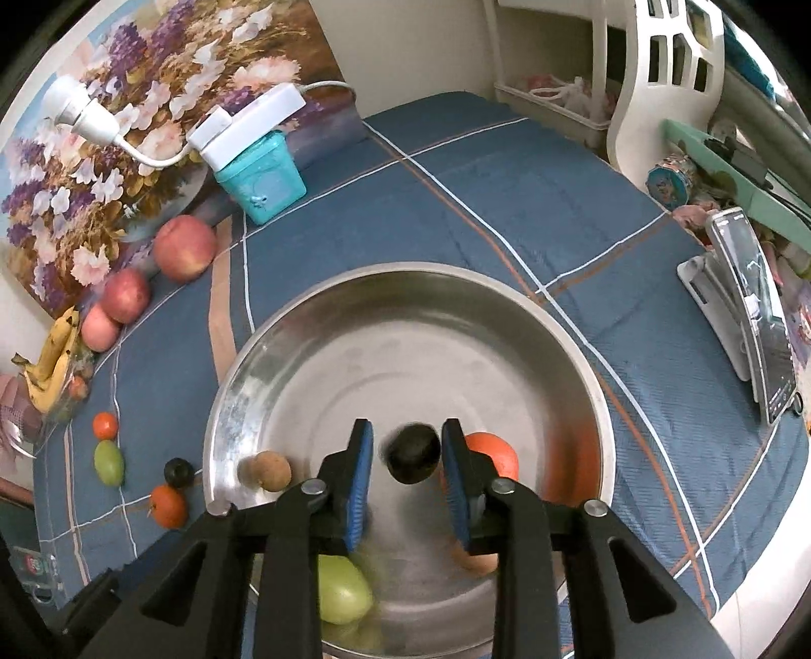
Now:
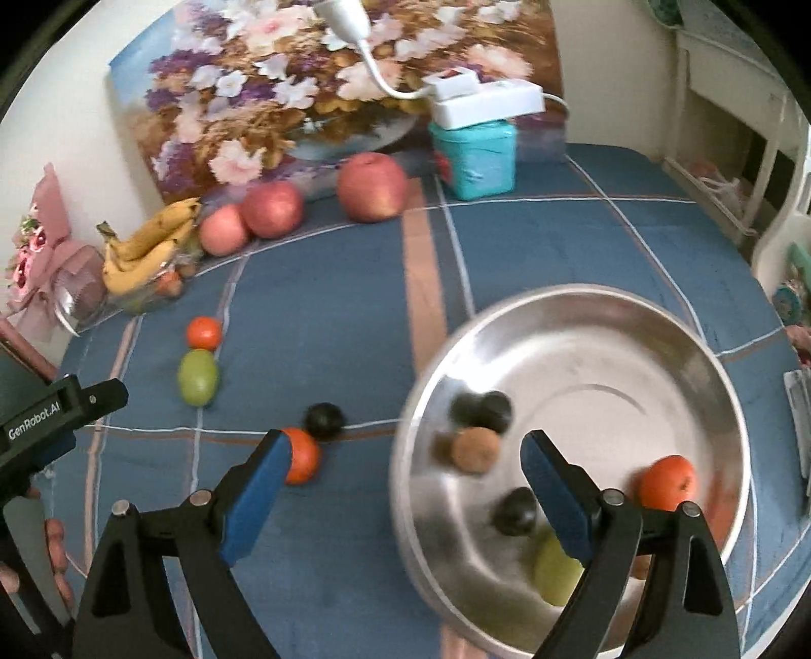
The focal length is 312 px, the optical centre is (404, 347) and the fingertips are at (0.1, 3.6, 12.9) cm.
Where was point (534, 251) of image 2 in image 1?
[312, 255]
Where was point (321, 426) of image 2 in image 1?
[174, 479]
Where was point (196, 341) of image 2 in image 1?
[101, 435]
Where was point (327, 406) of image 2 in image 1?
[174, 461]
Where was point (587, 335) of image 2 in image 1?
[366, 323]
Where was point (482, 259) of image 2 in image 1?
[265, 284]
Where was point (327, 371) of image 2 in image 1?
[179, 429]
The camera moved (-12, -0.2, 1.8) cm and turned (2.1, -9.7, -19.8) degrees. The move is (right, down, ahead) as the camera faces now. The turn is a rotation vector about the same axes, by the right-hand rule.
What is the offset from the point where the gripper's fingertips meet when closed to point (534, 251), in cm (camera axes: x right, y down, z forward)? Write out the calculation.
Same point in image 1: (312, 255)
Lens distortion: too large to triangulate
Depth by eye: about 24.9 cm
Right of the camera: about 11.5 cm
Down from the camera: about -8.5 cm
From the fingertips = (right, down, depth) - fingertips = (11.5, -8.5, 24.9) - (0.1, 3.6, 12.9) = (11.4, -12.1, 12.0) cm
Between the fingers? no
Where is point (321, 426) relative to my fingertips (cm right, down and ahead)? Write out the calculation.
Same point in image 1: (174, 479)
Lens distortion: too large to triangulate
Depth by eye: about 18.7 cm
Right of the camera: about -5.2 cm
Down from the camera: about 5.0 cm
From the fingertips = (right, down, depth) - fingertips = (-5.2, 5.0, 18.7) - (0.1, 3.6, 12.9) = (-5.3, 1.4, 5.8) cm
Between the fingers? no
